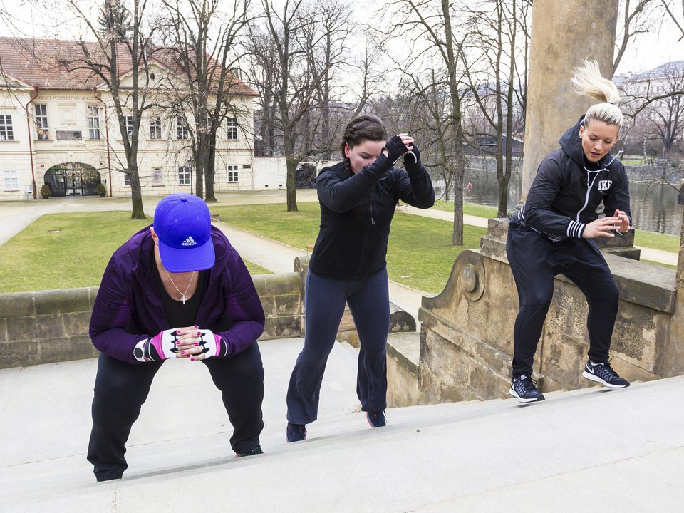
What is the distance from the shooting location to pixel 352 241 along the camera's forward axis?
10.1 ft

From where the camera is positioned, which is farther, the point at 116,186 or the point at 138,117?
the point at 116,186

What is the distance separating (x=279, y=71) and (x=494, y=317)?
2849 centimetres

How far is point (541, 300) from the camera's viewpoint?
325 centimetres

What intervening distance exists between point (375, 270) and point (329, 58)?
29.8 metres

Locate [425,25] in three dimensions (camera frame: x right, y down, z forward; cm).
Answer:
(253, -704, 1791)

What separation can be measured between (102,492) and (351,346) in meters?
5.68

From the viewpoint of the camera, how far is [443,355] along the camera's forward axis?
5711mm

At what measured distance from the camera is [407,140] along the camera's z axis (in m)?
2.77

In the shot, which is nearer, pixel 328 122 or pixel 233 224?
pixel 233 224

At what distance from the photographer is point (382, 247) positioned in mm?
3228

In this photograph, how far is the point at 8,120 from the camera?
36984 millimetres

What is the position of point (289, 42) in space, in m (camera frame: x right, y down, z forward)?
(-2.85, -11.64, 32.00)

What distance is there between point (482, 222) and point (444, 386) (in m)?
21.4

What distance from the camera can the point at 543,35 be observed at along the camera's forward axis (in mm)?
5005

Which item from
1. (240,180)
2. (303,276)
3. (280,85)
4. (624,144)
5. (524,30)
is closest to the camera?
(303,276)

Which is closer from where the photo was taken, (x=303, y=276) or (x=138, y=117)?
(x=303, y=276)

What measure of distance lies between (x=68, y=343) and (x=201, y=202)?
5.52 metres

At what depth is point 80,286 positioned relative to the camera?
12372 millimetres

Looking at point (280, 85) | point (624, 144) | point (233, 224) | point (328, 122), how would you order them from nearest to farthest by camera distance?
point (624, 144), point (233, 224), point (280, 85), point (328, 122)

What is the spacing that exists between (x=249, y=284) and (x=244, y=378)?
18.5 inches

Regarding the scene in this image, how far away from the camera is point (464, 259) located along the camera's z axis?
209 inches

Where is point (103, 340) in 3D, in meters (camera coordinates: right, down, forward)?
(-1.08, 0.38, 2.67)
